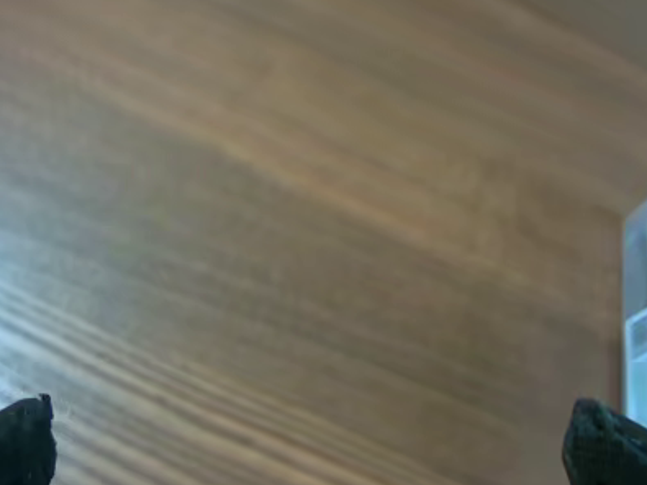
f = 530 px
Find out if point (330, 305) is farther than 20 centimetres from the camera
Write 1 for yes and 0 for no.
1
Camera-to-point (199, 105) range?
31.4 centimetres
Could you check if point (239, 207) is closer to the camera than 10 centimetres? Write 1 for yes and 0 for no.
0
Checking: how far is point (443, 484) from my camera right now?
23.1 centimetres
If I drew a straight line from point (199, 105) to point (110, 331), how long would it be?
15.2 centimetres
